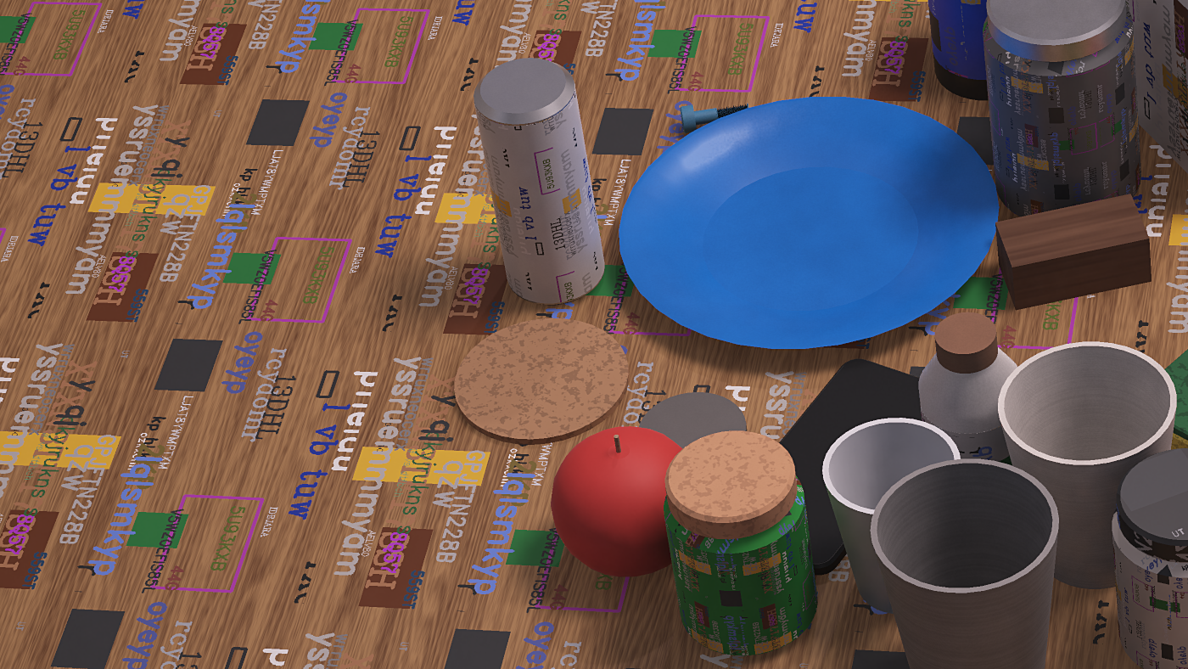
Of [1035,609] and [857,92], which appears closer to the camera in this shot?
[1035,609]

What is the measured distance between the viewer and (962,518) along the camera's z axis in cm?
207.0

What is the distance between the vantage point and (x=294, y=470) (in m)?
2.26

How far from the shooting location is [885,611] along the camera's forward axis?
2.13 meters

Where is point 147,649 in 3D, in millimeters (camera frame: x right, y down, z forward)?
(-224, 158, 2178)

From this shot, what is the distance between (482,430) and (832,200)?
0.799ft

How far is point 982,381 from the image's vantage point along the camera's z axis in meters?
2.12

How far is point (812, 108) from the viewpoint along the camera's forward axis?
7.869 ft

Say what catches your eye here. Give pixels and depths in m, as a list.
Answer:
- plate [809,222]: 2.347 m
- bolt [704,115]: 2.414 m

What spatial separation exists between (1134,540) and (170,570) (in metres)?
0.51

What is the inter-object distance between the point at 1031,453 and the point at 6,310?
62.3cm

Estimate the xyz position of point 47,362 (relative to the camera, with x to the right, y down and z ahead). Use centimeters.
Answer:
(-29.5, 1.5, 234.8)

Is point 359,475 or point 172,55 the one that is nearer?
point 359,475

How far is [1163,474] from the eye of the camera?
80.39 inches

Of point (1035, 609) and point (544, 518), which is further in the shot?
point (544, 518)

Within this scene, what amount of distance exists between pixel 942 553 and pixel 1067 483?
2.70 inches

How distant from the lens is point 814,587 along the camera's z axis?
83.59 inches

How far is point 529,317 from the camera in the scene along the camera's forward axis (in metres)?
2.33
